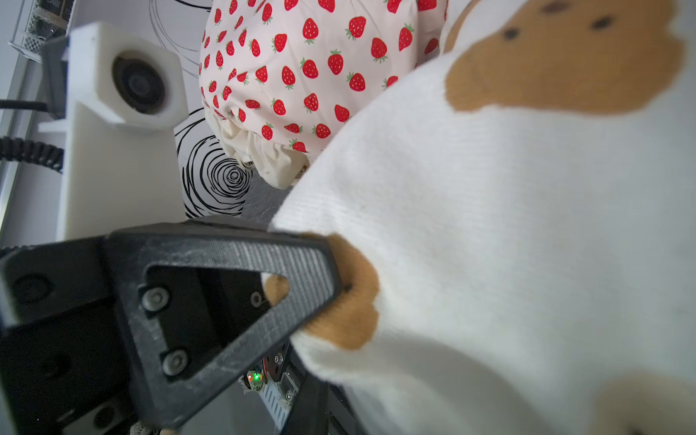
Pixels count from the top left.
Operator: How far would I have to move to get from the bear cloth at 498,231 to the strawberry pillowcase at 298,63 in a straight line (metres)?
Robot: 0.283 meters
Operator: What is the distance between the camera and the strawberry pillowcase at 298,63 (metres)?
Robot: 0.275 meters
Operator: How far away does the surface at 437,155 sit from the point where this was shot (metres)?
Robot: 0.062 meters
